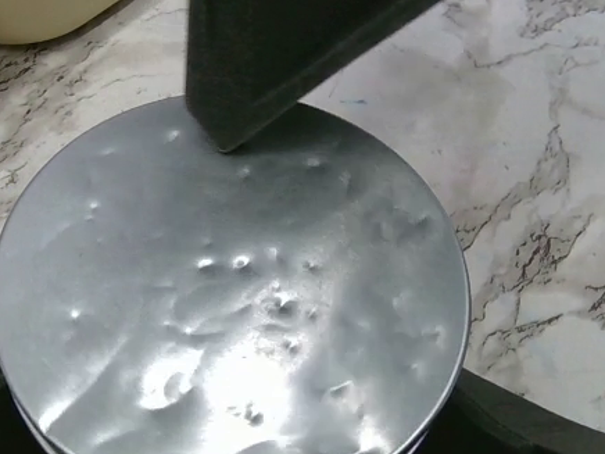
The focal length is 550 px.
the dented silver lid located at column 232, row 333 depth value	8 centimeters.
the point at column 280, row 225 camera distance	10 centimeters.
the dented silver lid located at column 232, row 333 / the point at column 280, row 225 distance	2 centimeters.
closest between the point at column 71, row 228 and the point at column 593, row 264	The point at column 71, row 228.
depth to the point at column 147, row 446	7 centimeters.
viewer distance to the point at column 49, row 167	10 centimeters.
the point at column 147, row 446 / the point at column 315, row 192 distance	5 centimeters.
